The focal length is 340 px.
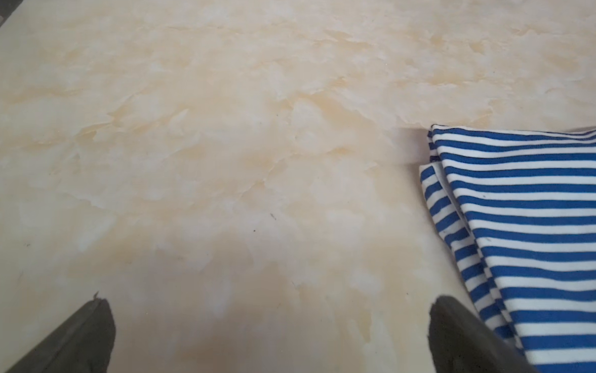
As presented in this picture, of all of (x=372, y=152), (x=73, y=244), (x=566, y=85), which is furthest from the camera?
(x=566, y=85)

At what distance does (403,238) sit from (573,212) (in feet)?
0.33

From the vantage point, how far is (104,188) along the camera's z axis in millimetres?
211

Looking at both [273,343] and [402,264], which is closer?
[273,343]

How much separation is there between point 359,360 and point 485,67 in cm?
27.7

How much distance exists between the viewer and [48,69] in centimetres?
27.0

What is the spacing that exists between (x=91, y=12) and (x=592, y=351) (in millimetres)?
454

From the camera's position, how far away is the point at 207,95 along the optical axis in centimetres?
26.8

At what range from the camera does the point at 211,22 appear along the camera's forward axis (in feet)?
1.09

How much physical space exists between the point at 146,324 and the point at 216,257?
0.04m

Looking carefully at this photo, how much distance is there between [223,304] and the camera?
0.18 m

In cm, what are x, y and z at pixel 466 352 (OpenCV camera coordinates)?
(3.8, 3.5, 9.0)

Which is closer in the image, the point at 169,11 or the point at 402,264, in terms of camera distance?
the point at 402,264

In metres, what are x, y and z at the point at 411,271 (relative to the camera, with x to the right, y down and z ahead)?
(0.061, 0.042, 0.205)

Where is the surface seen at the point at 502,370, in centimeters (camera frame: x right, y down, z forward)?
(4.0, 3.3, 7.9)

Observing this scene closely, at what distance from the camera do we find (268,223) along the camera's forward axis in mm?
211

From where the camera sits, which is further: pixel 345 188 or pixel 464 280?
pixel 345 188

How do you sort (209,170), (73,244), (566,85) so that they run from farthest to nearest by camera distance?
1. (566,85)
2. (209,170)
3. (73,244)

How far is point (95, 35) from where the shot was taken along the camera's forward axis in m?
0.30

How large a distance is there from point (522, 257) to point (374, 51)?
206mm

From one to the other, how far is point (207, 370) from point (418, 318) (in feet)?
0.35

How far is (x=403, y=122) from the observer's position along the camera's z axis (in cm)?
27.2

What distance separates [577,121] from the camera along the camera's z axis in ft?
0.96
